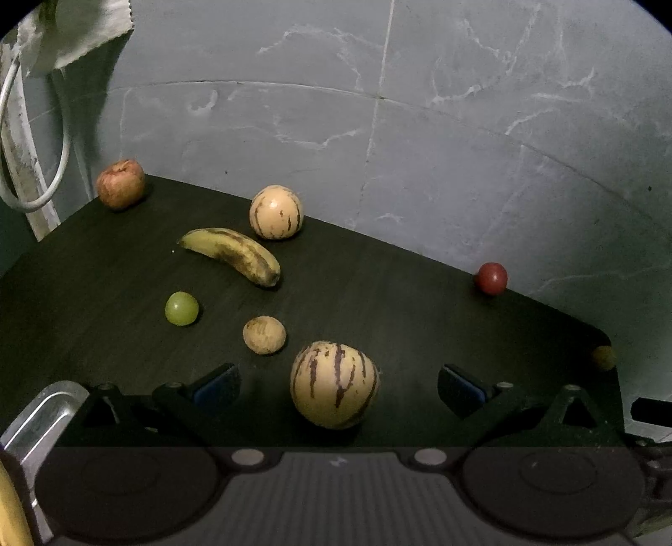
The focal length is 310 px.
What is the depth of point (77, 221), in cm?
29.5
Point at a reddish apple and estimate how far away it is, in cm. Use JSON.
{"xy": [121, 183], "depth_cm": 28.7}
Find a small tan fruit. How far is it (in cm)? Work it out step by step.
Pixel: (264, 334)
Endpoints: (256, 317), (274, 353)
Apparent size = sqrt((274 - 256)^2 + (353 - 317)^2) = 40 px
Real size ≈ 2.7 cm
Distance from the camera = focal length * real size / apparent size = 310 * 2.7 / 40 = 20.9 cm
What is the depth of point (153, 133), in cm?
33.6
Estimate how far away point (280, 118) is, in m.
0.27
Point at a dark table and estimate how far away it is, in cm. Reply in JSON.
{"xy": [378, 294], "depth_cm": 27.0}
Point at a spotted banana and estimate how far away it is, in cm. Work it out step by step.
Pixel: (235, 255)
Endpoints: (227, 264), (243, 234)
Apparent size = sqrt((243 - 227)^2 + (264 - 234)^2) = 34 px
Real size ≈ 2.9 cm
Distance from the camera = focal length * real size / apparent size = 310 * 2.9 / 34 = 26.4 cm
